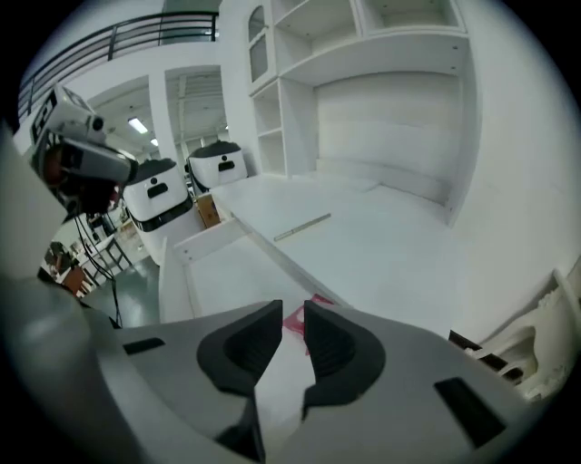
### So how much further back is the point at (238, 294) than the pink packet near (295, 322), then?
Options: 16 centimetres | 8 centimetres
8 centimetres

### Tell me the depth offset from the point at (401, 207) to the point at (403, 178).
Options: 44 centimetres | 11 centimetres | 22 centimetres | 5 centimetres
11 centimetres

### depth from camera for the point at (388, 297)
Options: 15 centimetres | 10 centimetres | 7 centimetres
15 centimetres

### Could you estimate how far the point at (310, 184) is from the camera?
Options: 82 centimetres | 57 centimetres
57 centimetres

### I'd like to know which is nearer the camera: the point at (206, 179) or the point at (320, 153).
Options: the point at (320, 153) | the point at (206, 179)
the point at (320, 153)

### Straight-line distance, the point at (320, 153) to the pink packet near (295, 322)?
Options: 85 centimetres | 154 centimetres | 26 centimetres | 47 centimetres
85 centimetres

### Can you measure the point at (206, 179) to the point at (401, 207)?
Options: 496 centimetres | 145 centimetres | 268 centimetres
145 centimetres

